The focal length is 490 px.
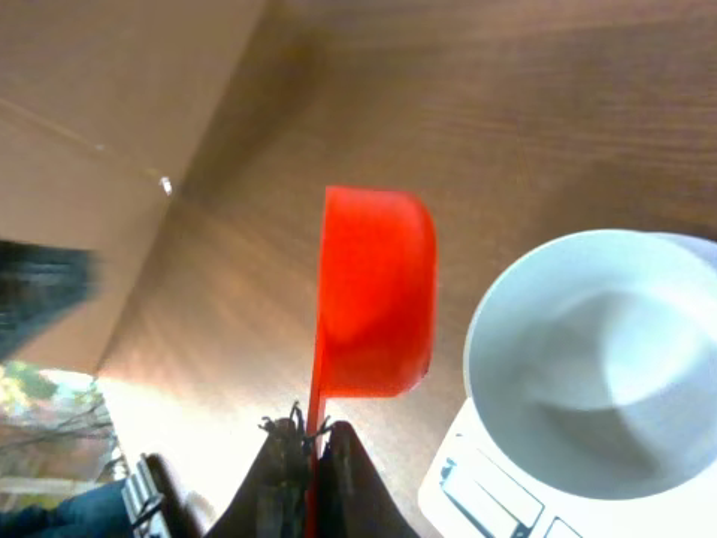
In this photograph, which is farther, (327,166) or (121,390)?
(121,390)

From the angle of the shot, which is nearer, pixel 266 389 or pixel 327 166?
pixel 266 389

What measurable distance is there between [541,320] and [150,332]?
66.1 cm

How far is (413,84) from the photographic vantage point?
0.509 meters

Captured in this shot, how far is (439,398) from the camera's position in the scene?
36.4 cm

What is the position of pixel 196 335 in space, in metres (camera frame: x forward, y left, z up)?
(0.657, 0.225, -0.092)

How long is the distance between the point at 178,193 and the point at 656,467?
0.836m

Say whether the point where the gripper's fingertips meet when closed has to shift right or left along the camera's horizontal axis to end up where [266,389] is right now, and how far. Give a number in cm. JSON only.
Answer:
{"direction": "left", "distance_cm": 9.1}

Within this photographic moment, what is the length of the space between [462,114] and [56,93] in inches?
26.21

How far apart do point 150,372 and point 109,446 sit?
6.490 ft

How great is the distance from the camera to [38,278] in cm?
17.7

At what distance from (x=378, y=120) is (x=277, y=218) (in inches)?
6.95

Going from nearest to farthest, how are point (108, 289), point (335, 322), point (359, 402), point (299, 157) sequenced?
point (335, 322) → point (359, 402) → point (299, 157) → point (108, 289)

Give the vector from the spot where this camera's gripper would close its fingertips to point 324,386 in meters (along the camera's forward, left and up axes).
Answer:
(0.002, -0.001, 0.011)

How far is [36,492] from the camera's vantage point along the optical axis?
6.375 ft

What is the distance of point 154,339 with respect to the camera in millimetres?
748

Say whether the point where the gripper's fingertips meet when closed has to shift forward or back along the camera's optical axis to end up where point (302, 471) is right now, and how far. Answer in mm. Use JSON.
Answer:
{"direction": "back", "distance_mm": 21}

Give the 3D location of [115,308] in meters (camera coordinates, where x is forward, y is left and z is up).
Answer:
(0.894, 0.465, -0.076)

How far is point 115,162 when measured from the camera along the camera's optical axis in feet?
2.688

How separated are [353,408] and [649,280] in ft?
0.828

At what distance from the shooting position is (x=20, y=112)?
0.719 meters

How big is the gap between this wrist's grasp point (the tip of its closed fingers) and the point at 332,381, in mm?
13

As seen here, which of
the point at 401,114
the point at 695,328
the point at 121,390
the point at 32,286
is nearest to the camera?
the point at 32,286

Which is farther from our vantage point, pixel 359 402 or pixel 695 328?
pixel 359 402

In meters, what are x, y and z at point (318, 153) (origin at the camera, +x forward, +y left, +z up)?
(0.590, 0.049, 0.141)

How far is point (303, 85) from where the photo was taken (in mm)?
676

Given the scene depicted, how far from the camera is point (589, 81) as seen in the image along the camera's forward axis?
367mm
